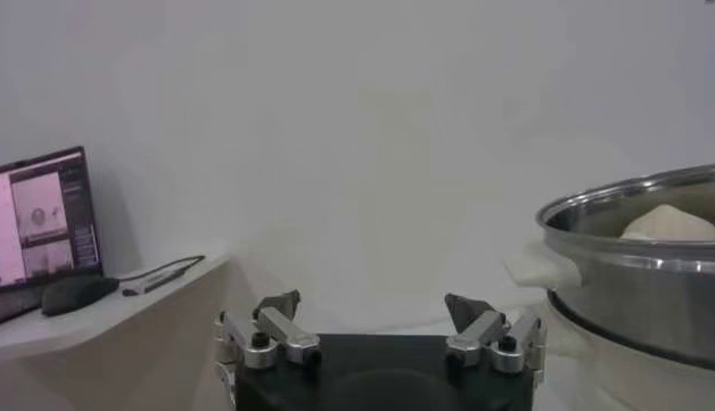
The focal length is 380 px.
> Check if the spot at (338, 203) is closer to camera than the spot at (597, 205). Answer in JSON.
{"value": false}
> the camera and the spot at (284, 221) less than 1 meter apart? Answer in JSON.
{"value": true}
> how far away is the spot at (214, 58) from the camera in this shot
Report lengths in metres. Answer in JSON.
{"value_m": 0.696}
